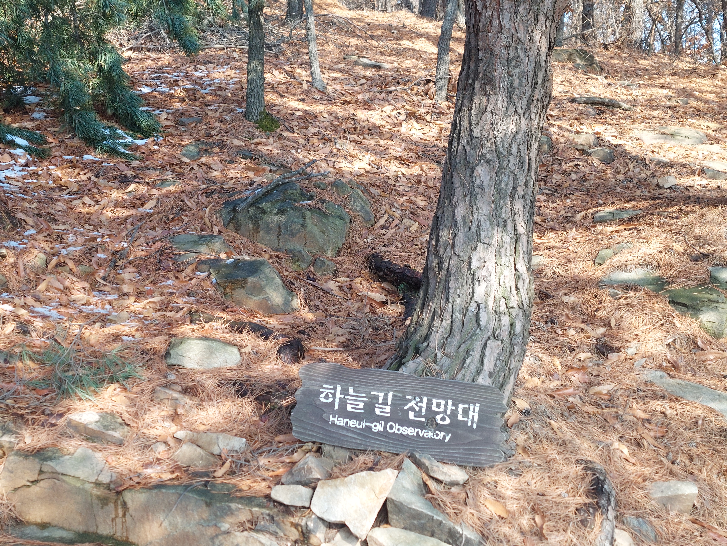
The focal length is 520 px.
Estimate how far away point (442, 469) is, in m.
1.775
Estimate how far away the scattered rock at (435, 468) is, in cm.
180.0
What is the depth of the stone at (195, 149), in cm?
485.0
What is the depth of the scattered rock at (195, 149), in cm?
485.0
